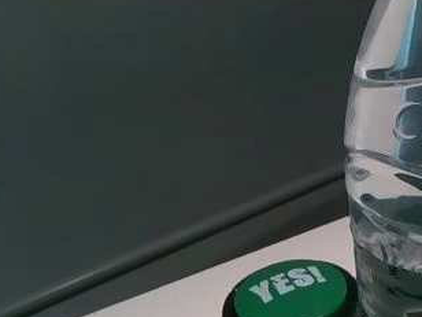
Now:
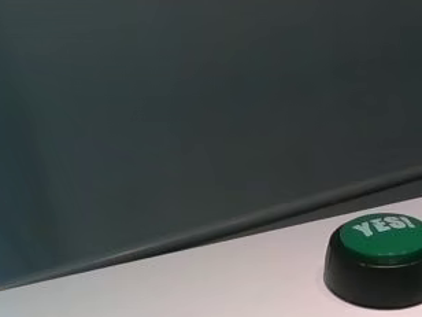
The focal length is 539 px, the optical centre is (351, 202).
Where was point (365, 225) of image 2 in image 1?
[263, 286]
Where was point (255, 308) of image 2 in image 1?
out of view
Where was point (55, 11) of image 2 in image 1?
out of view
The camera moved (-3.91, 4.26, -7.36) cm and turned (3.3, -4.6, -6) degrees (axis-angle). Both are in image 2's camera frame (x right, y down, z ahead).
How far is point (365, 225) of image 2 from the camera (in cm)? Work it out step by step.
Match in image 1: (263, 286)
Lens distortion: small
Without the rotation = (263, 286) rotated by (-3.3, 4.6, 6) degrees = (296, 310)
Disparity in y = 310 - 225 = 85 px
Pixels from centre = 310 - 202 = 108 px
Depth = (focal length * move down - pixels from centre * move ahead) / disparity = (539 * 4.26 - 108 * (-7.36)) / 85 = (2296.14 - (-794.88)) / 85 = 3091.02 / 85 = 36.4 cm
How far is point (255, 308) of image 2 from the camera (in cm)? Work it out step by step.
Match in image 1: out of view, so can't triangulate
Estimated depth ~ 35.2 cm
